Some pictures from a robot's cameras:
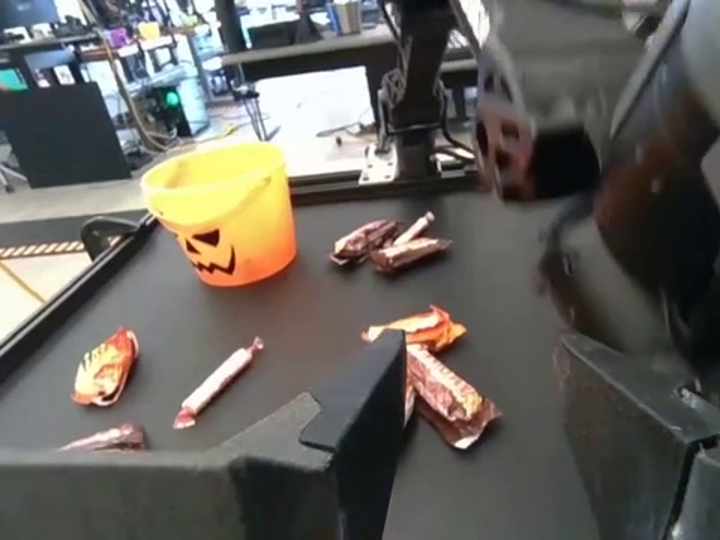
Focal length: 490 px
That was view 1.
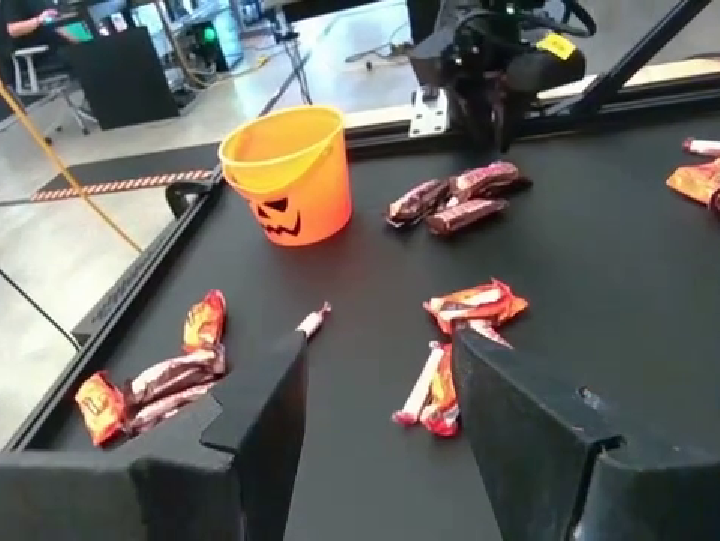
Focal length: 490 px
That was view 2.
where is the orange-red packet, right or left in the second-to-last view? left
